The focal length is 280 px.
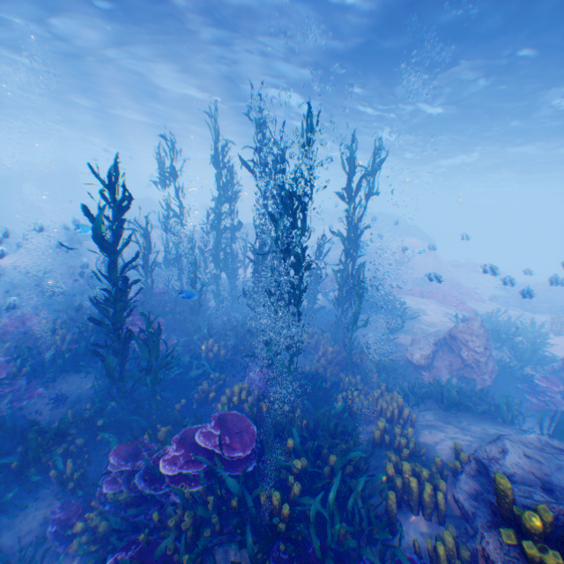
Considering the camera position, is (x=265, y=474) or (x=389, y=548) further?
(x=265, y=474)

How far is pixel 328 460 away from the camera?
212 inches

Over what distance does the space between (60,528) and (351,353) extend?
8.10 metres

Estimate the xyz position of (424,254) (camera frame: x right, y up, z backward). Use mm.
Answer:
(13374, 2609, -26500)

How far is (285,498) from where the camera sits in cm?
456

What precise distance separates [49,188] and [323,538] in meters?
50.1

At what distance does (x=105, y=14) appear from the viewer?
37.7ft

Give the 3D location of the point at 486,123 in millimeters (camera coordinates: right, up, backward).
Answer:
(14395, 11114, -19812)

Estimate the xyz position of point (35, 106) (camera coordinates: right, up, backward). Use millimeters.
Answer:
(-21413, 15284, -24516)

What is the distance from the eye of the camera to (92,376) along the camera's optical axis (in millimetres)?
8164

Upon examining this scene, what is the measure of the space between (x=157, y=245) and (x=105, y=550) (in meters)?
17.7

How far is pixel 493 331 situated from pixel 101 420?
53.8ft

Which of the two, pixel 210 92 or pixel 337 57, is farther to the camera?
pixel 210 92

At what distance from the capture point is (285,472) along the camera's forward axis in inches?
195

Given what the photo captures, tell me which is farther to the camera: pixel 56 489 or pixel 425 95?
pixel 425 95

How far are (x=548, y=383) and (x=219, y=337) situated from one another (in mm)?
11945

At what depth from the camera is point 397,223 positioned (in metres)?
17.7

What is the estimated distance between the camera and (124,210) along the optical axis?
5805 mm

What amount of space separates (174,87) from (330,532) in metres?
22.7

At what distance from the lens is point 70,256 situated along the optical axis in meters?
19.1

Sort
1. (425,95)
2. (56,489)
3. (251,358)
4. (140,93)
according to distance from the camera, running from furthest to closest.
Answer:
(140,93) → (425,95) → (251,358) → (56,489)

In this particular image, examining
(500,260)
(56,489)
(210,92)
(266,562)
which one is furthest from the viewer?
(500,260)

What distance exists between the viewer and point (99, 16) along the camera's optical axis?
11.6 meters
